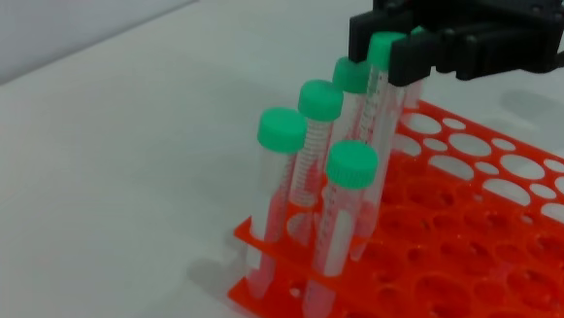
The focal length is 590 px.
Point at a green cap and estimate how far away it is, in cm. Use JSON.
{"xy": [352, 160], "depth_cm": 23.8}
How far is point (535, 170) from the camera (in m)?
0.430
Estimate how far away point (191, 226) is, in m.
0.365
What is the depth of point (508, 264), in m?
0.314
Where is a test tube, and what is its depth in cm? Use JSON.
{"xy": [282, 125], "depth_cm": 24.8}
